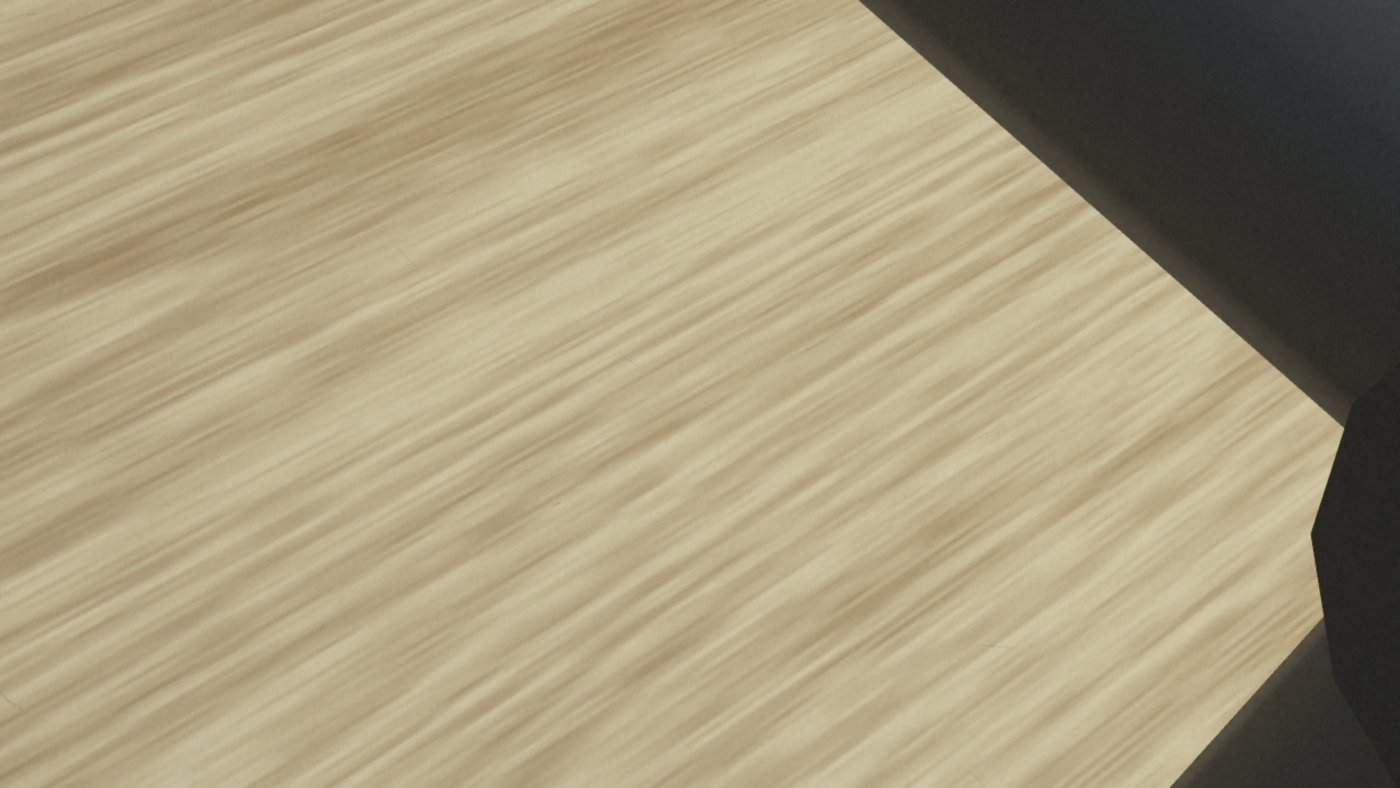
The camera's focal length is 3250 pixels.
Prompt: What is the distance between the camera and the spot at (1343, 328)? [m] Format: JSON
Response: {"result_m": 0.357}

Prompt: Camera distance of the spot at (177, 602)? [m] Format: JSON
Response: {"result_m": 0.712}

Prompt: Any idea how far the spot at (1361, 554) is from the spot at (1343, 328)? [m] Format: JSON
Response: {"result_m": 0.034}

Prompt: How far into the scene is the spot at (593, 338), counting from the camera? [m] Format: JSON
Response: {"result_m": 0.812}

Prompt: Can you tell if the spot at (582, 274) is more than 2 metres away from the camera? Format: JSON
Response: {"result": false}

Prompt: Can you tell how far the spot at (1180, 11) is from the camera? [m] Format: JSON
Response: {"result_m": 0.371}

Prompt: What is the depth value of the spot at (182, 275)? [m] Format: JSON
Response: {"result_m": 0.783}

